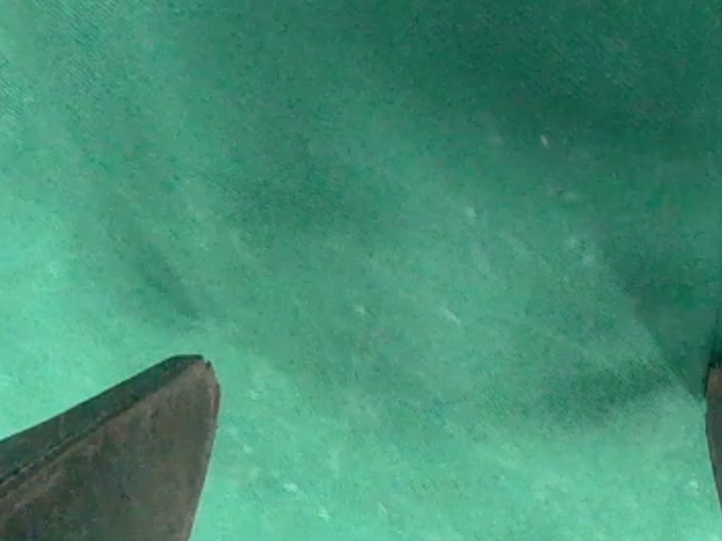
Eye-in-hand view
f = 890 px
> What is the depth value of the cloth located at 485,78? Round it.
About 13 cm from the camera.
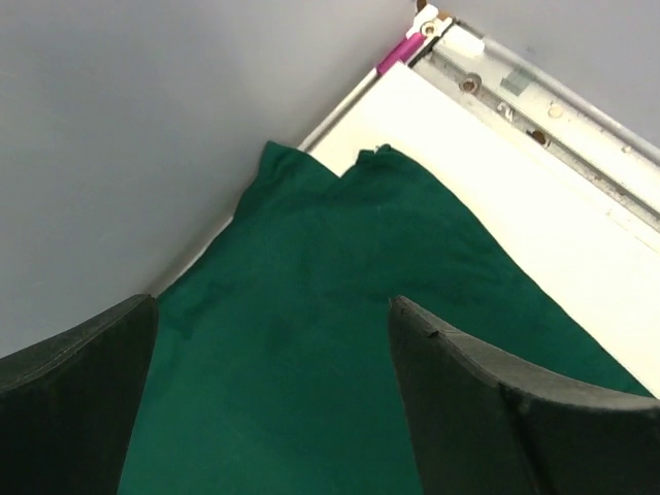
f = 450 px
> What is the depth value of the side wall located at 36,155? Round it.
About 16 cm from the camera.
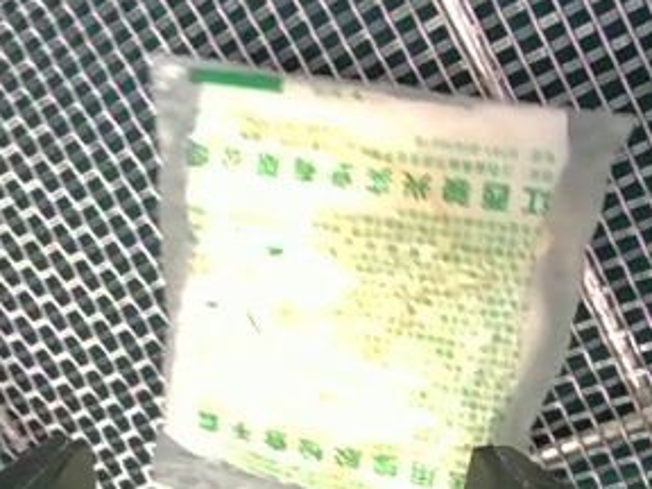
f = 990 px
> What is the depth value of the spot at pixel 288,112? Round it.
About 20 cm from the camera.
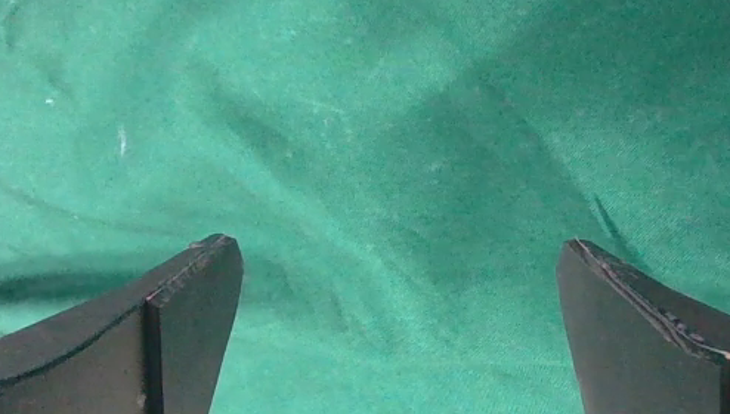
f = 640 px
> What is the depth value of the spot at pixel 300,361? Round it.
About 28 cm from the camera.
